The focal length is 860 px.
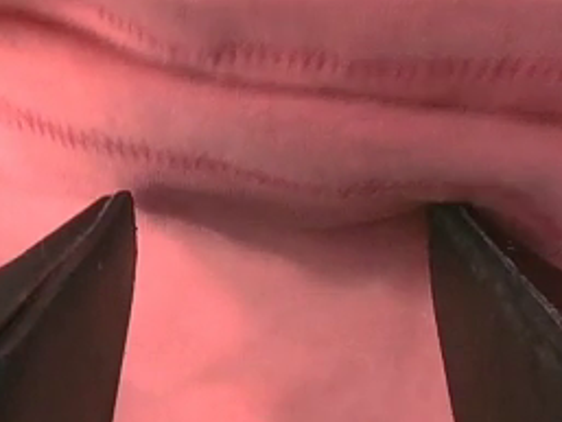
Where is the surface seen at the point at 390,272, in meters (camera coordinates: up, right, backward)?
(-0.011, 0.019, -0.155)

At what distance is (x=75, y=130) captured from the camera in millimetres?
146

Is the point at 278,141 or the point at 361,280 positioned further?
the point at 361,280

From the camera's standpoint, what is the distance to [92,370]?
4.75 inches

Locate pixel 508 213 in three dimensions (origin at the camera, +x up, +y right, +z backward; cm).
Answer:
(0.0, 3.5, -13.4)

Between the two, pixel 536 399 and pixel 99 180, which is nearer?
pixel 536 399

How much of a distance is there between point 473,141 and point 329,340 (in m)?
0.056

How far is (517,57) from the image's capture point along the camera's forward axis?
121mm

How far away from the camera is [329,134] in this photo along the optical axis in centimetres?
13.3

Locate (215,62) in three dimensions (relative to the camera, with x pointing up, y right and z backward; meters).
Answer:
(0.024, -0.011, -0.137)

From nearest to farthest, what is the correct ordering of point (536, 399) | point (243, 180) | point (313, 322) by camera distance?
point (536, 399) < point (243, 180) < point (313, 322)

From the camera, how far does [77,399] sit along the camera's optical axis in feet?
0.369

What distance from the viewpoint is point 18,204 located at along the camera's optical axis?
175mm

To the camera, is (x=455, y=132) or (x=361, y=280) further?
(x=361, y=280)

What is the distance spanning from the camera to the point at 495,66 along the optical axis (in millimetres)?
122

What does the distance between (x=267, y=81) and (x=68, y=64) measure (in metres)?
0.035

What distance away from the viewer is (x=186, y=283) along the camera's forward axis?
0.562 ft

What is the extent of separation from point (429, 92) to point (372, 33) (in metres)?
0.013

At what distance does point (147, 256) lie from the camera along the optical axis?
0.171 m

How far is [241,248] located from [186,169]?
0.023 meters

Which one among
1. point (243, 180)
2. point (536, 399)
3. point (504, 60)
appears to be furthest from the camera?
point (243, 180)

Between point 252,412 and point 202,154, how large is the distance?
0.066 meters

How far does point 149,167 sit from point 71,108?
17mm
